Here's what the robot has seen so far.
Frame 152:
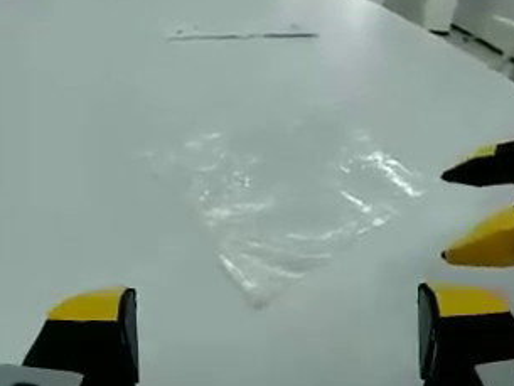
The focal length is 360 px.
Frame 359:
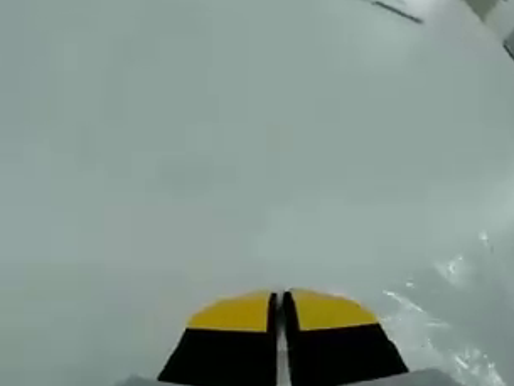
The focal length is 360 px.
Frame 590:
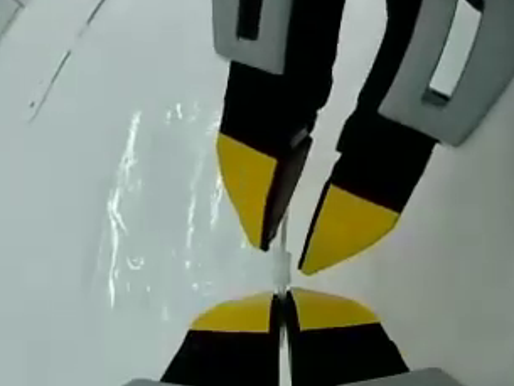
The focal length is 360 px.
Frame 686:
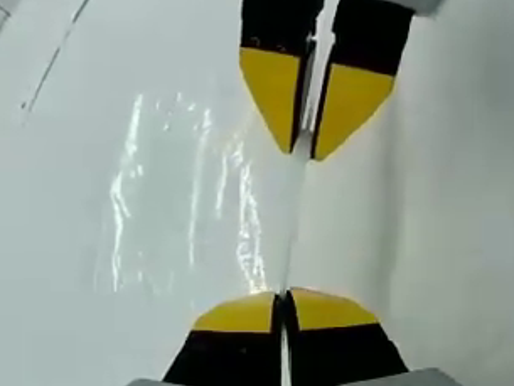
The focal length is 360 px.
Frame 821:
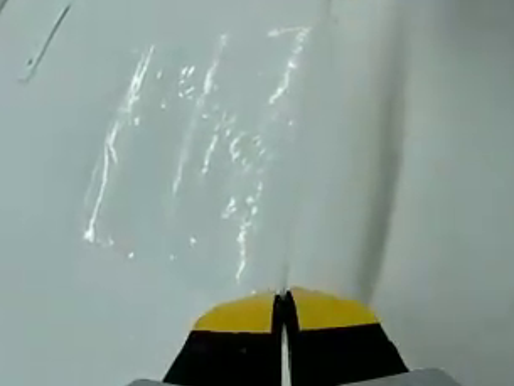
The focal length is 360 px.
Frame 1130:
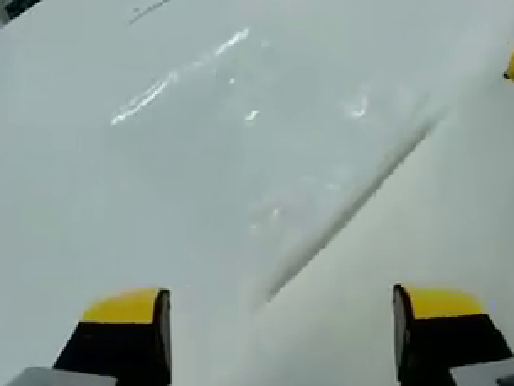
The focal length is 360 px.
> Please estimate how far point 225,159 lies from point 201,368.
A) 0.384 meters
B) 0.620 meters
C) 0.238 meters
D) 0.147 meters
D) 0.147 meters
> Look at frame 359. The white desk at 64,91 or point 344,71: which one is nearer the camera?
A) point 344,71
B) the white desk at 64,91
B) the white desk at 64,91
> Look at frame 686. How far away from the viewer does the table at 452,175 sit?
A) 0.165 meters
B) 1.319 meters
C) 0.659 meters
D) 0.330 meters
A) 0.165 meters
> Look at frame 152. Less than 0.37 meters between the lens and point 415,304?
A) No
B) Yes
B) Yes
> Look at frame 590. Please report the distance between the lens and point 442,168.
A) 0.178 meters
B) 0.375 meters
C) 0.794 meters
A) 0.178 meters
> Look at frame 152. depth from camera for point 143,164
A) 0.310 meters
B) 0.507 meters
A) 0.310 meters
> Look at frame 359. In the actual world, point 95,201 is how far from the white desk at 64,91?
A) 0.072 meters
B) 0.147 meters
A) 0.072 meters
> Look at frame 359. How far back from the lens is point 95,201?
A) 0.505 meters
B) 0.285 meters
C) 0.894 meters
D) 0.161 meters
D) 0.161 meters
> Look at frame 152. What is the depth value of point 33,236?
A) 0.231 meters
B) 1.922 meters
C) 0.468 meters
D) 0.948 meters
A) 0.231 meters
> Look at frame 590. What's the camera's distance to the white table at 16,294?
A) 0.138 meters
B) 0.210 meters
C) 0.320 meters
C) 0.320 meters
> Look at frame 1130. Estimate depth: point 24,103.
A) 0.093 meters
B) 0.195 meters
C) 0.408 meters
C) 0.408 meters
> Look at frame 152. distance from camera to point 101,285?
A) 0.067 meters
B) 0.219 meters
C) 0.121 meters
B) 0.219 meters
